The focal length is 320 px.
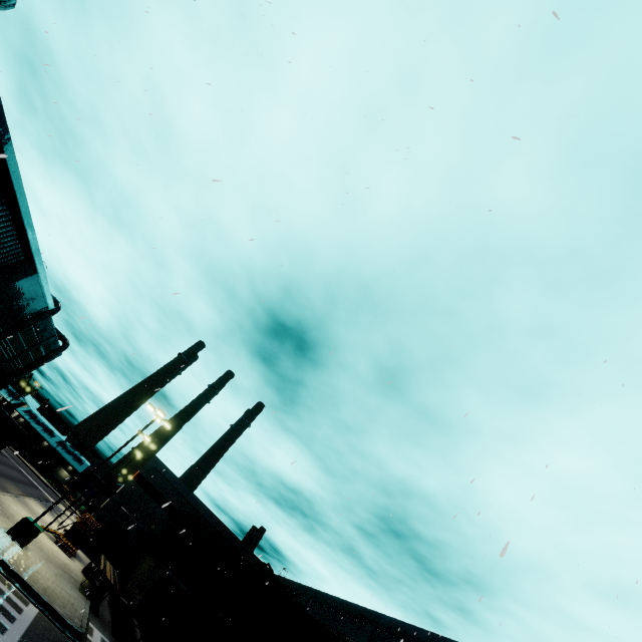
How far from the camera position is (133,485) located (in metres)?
39.3

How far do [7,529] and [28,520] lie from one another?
5.24ft

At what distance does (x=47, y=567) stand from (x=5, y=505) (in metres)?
8.09

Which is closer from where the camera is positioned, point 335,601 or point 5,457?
point 335,601

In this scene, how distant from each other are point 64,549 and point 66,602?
526 inches

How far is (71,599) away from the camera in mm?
18281

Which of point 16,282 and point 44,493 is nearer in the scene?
point 16,282

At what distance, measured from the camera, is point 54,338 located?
53.7 metres

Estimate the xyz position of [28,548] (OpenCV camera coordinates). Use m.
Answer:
(-17.99, 13.98, 19.75)

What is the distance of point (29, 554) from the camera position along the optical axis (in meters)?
18.9

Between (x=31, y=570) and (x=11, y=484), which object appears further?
(x=11, y=484)

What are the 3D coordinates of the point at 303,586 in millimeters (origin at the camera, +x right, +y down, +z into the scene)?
(-1952, 29498, 35688)

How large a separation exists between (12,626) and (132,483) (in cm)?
3149

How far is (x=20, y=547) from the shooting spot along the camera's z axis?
1853cm

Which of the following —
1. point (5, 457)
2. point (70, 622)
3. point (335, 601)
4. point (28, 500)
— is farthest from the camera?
point (5, 457)

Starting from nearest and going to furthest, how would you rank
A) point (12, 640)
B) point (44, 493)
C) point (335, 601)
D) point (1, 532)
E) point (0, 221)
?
1. point (0, 221)
2. point (12, 640)
3. point (1, 532)
4. point (335, 601)
5. point (44, 493)

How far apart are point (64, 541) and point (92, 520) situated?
9.64 feet

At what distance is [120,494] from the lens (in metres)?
38.3

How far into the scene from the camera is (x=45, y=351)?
55156 millimetres

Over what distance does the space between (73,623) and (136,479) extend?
26936 millimetres

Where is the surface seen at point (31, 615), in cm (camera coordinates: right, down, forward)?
(-1215, 1236, 1348)

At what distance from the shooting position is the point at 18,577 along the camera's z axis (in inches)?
584

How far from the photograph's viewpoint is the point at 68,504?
74.2 m
